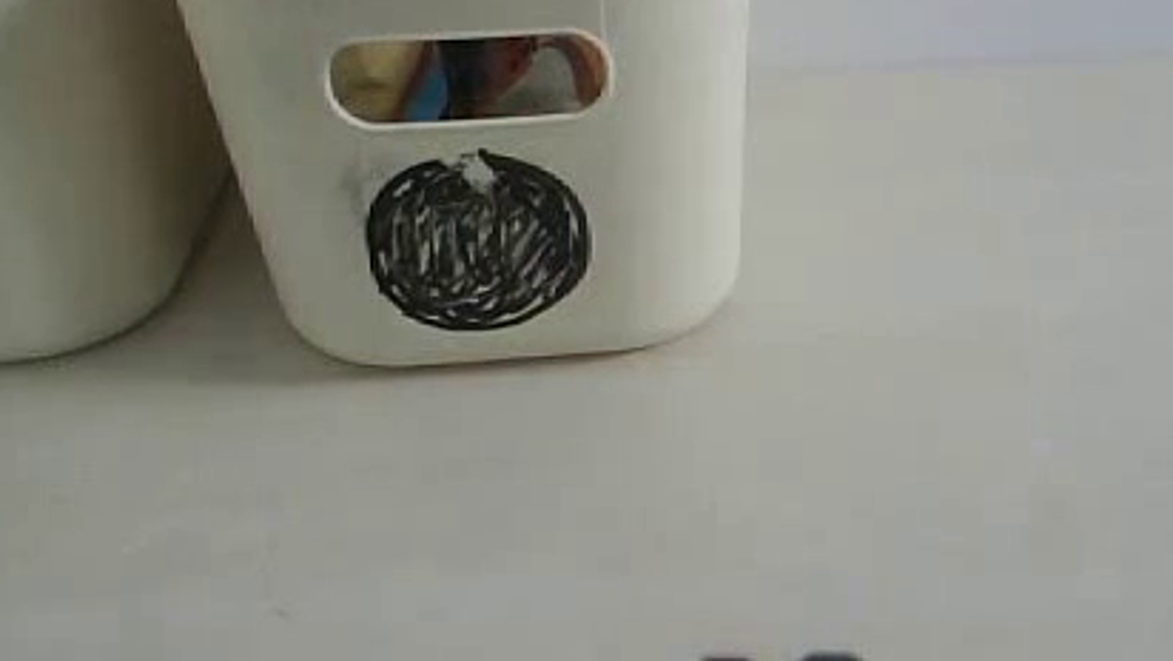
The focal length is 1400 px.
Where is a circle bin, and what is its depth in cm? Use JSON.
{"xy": [528, 237], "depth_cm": 43.5}
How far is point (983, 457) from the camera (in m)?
0.43
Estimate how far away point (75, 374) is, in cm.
46.7
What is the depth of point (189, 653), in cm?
36.5
